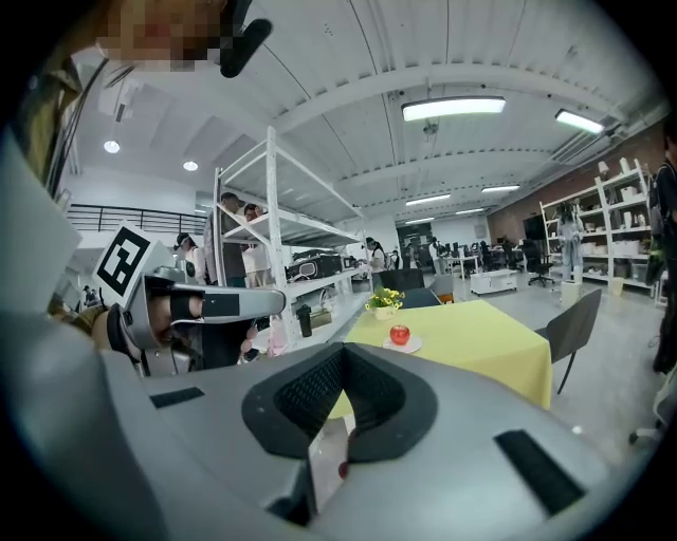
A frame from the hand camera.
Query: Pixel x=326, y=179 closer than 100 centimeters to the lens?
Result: no
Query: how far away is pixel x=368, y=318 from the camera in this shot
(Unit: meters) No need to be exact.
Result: 0.97 meters
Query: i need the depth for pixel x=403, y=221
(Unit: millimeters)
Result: 5073 millimeters
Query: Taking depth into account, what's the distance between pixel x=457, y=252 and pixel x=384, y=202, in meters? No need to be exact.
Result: 2.87 meters
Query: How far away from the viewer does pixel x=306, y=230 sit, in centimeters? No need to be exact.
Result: 131 centimeters
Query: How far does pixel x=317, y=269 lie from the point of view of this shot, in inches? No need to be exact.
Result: 51 inches
